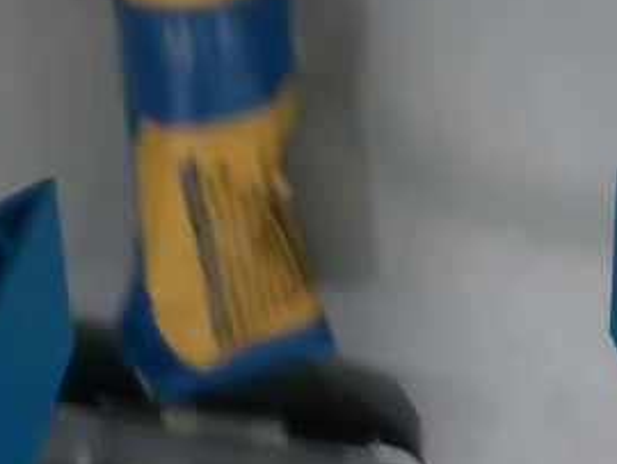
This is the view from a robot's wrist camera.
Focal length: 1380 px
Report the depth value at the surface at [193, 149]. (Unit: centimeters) 23.9 cm, roughly.
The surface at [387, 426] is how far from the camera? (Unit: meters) 0.301 m.
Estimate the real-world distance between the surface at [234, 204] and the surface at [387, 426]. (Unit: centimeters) About 8.0 cm.
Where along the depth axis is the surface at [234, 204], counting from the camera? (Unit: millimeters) It's about 245 mm away.
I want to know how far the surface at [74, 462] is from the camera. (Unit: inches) 11.2 in, roughly.
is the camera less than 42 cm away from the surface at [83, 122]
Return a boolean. True
